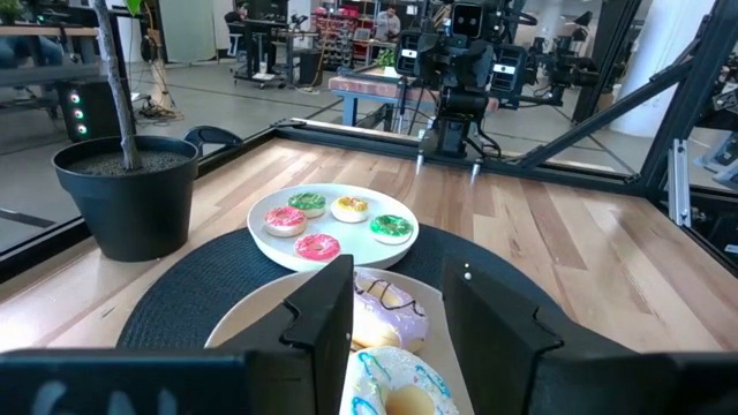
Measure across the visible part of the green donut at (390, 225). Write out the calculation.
Physical size ≈ 4.7 cm
Opposite edges: (372, 222), (412, 228)
Size in the image = √((412 − 372)² + (228 − 222)²) = 40 px
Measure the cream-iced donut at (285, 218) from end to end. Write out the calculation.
Physical size ≈ 4.5 cm
Opposite edges: (265, 221), (306, 221)
Size in the image = 306 − 265 = 41 px
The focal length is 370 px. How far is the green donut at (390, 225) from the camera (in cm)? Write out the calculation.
Depth = focal length × physical size ÷ size in the image = 370 × 4.7 ÷ 40 = 43.5 cm
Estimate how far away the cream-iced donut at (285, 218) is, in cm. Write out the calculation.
Depth = focal length × physical size ÷ size in the image = 370 × 4.5 ÷ 41 = 40.6 cm
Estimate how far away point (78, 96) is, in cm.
284.7
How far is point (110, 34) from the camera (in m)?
0.316
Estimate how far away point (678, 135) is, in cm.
63.5
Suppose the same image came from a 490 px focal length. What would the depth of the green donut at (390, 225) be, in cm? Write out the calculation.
Depth = focal length × physical size ÷ size in the image = 490 × 4.7 ÷ 40 = 57.6 cm
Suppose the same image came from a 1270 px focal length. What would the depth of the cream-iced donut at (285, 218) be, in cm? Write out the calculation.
Depth = focal length × physical size ÷ size in the image = 1270 × 4.5 ÷ 41 = 139.4 cm
